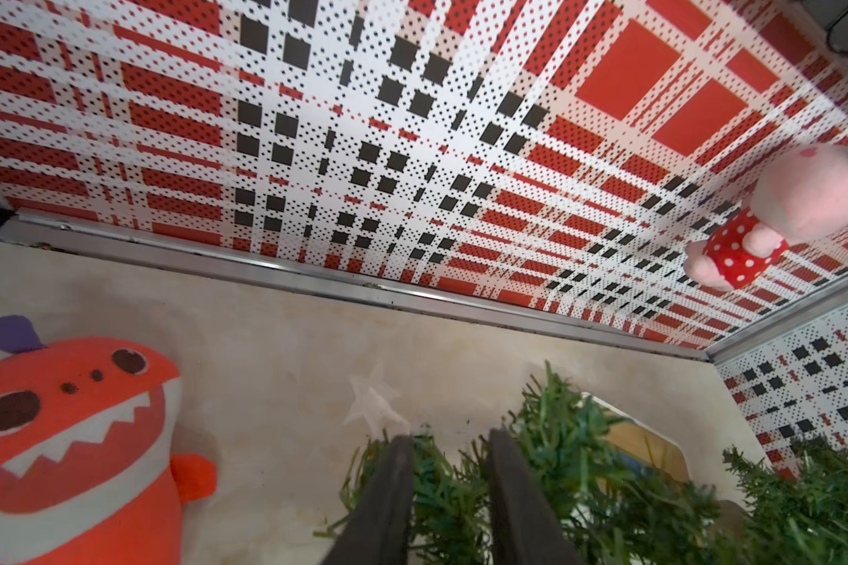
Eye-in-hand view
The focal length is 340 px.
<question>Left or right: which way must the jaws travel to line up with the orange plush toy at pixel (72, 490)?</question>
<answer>The orange plush toy at pixel (72, 490)? left.</answer>
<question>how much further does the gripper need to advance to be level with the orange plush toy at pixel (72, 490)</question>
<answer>0.052 m or so.</answer>
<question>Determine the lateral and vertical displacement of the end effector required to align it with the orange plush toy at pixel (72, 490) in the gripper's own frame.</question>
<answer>Move 0.207 m left and 0.104 m down.</answer>
